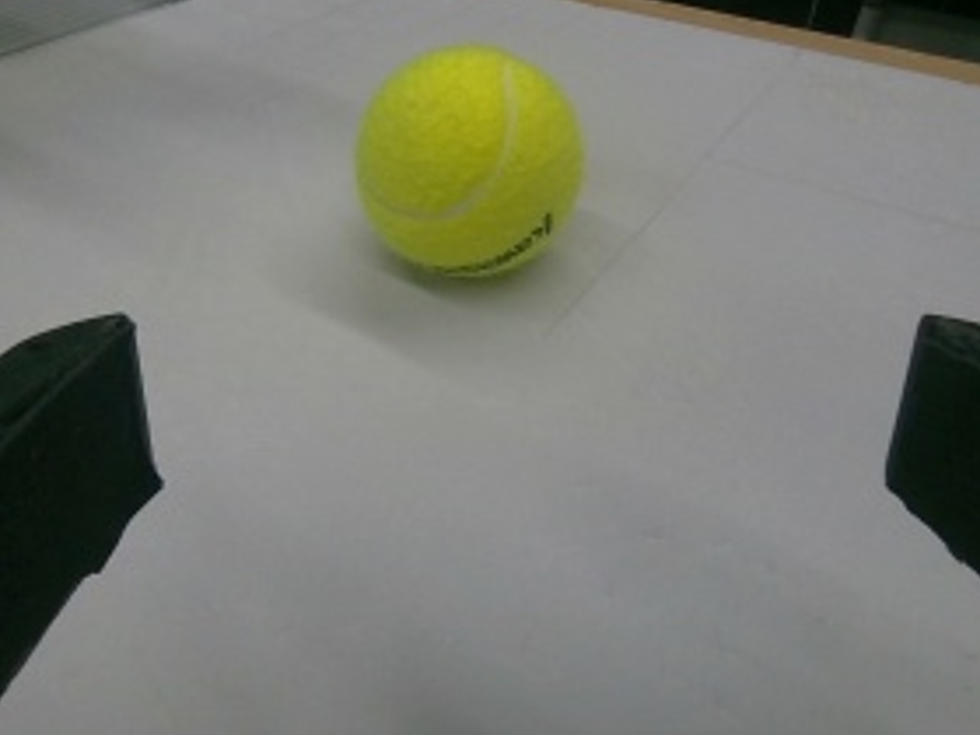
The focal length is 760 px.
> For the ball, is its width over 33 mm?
Yep.
